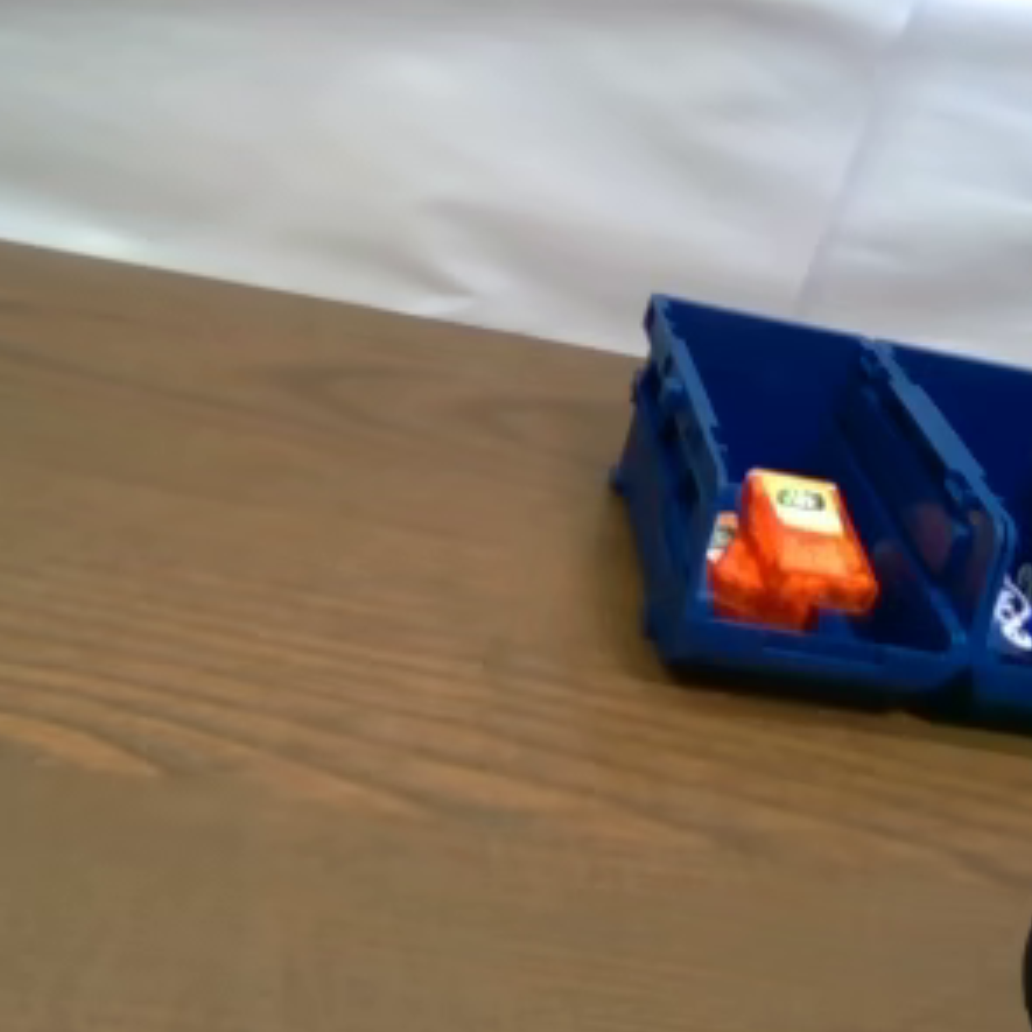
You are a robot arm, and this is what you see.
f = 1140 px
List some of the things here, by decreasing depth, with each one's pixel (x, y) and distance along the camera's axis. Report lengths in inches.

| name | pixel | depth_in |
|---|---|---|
| blue plastic storage bin | [718, 393] | 19.9 |
| orange package | [799, 529] | 16.3 |
| orange package | [736, 582] | 15.7 |

